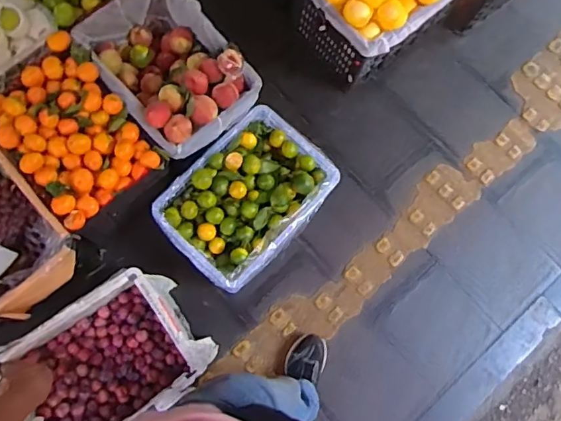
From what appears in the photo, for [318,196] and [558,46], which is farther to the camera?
[558,46]

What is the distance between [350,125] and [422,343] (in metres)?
0.739

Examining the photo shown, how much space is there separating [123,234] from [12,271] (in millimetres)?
319

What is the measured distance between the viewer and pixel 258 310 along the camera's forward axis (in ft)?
5.004

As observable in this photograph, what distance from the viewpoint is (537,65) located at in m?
1.819

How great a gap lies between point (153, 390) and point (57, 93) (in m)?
0.850

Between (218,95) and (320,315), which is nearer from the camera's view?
(218,95)

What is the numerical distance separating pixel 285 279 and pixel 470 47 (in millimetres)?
1055

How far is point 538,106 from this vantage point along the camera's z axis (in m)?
1.792

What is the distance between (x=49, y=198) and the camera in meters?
1.239

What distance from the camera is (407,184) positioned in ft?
5.461

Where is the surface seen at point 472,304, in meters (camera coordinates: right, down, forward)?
(0.621, 0.305, 1.643)

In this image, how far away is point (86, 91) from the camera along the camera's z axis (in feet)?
4.289

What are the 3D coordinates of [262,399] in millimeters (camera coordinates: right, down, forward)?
(-29, 302, 787)

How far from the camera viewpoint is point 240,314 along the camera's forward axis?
151.3cm

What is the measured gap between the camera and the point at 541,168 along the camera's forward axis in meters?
1.769

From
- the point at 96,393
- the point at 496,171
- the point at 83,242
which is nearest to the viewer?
the point at 96,393

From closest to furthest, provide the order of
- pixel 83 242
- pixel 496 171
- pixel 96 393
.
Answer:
pixel 96 393
pixel 83 242
pixel 496 171

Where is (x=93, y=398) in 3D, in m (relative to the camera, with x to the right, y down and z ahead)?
(-0.499, 0.501, 1.284)

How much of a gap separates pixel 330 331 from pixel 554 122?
3.568 feet

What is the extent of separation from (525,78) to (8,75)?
169.2 centimetres

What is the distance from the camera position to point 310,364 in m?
1.451

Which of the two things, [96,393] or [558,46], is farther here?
[558,46]
